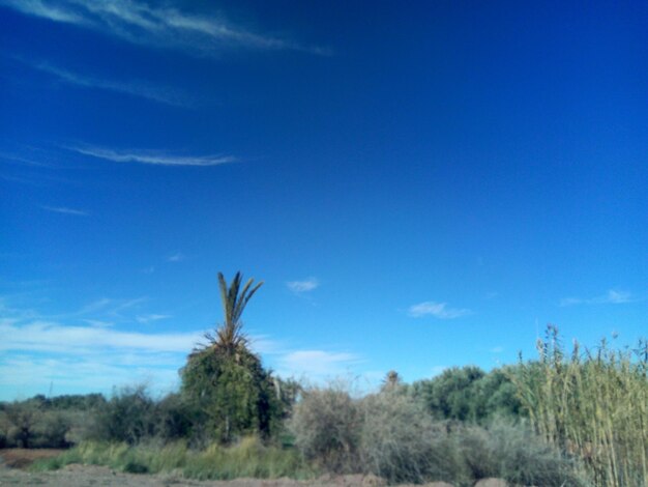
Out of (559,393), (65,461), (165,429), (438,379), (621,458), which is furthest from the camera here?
(438,379)

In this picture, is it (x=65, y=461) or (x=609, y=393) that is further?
(x=65, y=461)

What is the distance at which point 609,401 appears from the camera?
1280 centimetres

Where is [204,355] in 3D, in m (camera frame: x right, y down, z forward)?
(-5.24, 4.92, 25.02)

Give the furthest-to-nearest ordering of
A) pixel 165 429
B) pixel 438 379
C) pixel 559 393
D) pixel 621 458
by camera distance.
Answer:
pixel 438 379, pixel 165 429, pixel 559 393, pixel 621 458

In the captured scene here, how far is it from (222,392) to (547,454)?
13.4 meters

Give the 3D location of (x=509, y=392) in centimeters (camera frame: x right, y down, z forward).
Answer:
(775, 620, 2383)

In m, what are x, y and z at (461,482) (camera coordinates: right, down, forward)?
(3.62, 6.30, 15.09)

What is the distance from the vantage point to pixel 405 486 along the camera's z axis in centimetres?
1484

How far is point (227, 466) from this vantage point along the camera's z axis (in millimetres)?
17484

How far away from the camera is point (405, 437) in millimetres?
16172

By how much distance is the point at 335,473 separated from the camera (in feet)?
55.0

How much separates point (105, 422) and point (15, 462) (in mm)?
3284

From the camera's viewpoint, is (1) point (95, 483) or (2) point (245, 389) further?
(2) point (245, 389)

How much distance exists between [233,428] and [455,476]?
10406 mm

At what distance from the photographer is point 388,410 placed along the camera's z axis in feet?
55.4

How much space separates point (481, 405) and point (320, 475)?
11764 mm

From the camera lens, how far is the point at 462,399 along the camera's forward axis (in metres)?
27.2

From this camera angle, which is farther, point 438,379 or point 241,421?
point 438,379

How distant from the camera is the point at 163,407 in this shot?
75.2 ft

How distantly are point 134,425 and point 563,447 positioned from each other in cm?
1580

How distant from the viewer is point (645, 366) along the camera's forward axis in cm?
1318

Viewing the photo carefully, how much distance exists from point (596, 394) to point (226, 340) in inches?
637
